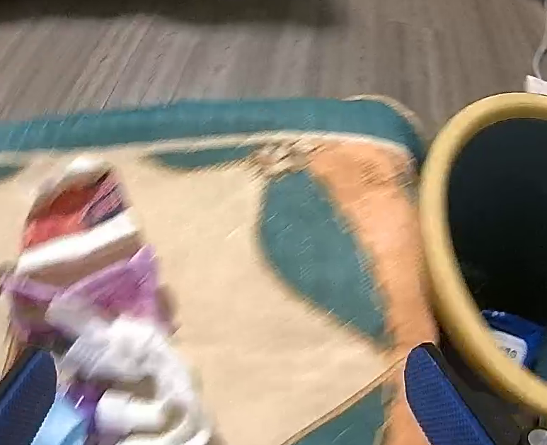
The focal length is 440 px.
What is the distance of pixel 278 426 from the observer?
0.230 meters

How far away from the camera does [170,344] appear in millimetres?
262

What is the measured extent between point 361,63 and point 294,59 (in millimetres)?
120

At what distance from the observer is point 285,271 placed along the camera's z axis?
277mm

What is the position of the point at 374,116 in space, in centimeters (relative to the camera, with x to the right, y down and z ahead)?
(8.1, -8.4, 33.4)

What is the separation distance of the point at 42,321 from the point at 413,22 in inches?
33.12

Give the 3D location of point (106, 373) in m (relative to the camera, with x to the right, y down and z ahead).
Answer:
(-0.098, 0.090, 0.234)

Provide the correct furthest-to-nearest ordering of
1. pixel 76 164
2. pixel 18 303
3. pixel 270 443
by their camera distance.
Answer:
pixel 76 164
pixel 18 303
pixel 270 443

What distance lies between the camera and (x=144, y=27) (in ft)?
2.658

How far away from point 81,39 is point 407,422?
0.915 m

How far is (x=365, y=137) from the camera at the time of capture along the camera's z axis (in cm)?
31.9

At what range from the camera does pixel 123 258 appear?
28.5cm

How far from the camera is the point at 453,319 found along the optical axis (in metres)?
0.234

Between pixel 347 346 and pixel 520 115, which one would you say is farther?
pixel 520 115

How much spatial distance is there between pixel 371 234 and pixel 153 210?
6.11 inches

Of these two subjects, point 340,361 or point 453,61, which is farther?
point 453,61

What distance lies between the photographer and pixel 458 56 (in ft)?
2.419
